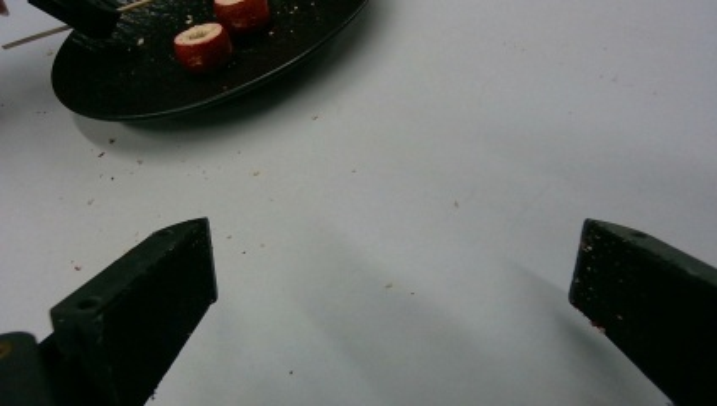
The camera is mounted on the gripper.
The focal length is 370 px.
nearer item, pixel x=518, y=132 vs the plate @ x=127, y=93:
pixel x=518, y=132
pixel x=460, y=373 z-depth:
4 inches
